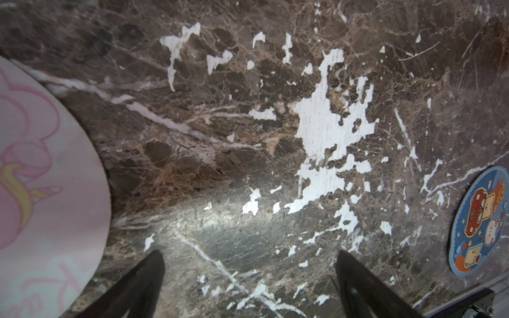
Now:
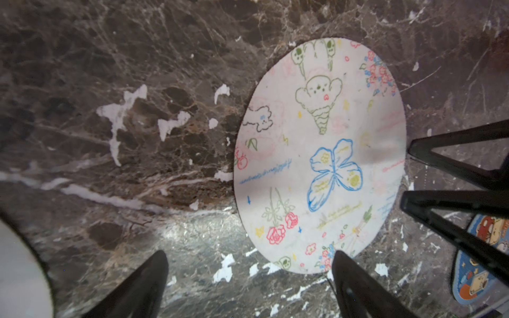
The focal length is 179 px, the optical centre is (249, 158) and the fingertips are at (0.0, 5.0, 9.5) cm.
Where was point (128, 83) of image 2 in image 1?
[186, 19]
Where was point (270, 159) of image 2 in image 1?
[292, 105]
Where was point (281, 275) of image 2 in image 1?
[299, 217]
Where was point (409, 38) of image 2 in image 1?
[413, 12]
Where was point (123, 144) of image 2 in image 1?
[178, 72]
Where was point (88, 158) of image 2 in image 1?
[150, 81]
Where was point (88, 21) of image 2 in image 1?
out of view
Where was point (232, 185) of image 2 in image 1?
[263, 124]
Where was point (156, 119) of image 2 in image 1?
[206, 54]
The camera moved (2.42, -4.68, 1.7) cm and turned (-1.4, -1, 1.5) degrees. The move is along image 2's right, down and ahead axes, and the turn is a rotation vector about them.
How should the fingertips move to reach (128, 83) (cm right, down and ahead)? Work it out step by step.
Same point in image 1: (186, 19)
Lens distortion: small, but non-square pixels can throw off triangulation
Depth by eye ~ 9.5 cm
Right of the camera ~ -6.4 cm
Down from the camera ~ -3.8 cm
From the fingertips = (right, down, depth) - fingertips = (-6.4, -3.8, 9.5) - (0.0, 5.0, 9.5) = (-6.4, -8.8, 0.0) cm
Between the fingers? no
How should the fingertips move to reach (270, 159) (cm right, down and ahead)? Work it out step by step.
Same point in image 1: (292, 105)
Lens distortion: small
Corrected for the turn = (292, 105) rotated by (1.4, 1, -1.5) degrees = (294, 99)
Disparity in y = 99 - 159 = -60 px
Pixels from centre = 99 - 158 = -59 px
Depth = (focal length * move down - pixels from centre * move ahead) / disparity = (179 * (-4.68) - (-59) * 1.7) / (-60) = (-837.72 - (-100.3)) / (-60) = -737.42 / (-60) = 12.3 cm
Right of the camera = (x - centre x) * depth / focal length = (270 - 249) * 12.3 / 179 = 1.4 cm
Down from the camera = (y - centre y) * depth / focal length = (159 - 158) * 12.3 / 179 = 0.1 cm
From the fingertips = (right, down, depth) - fingertips = (1.4, 0.1, 12.3) - (0.0, 5.0, 9.5) = (1.4, -4.9, 2.8) cm
Between the fingers? no
